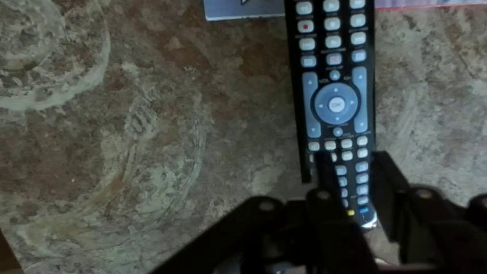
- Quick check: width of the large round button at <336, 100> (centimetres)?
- It measures about 2.2 cm.
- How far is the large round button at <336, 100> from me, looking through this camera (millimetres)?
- Depth: 198 mm.
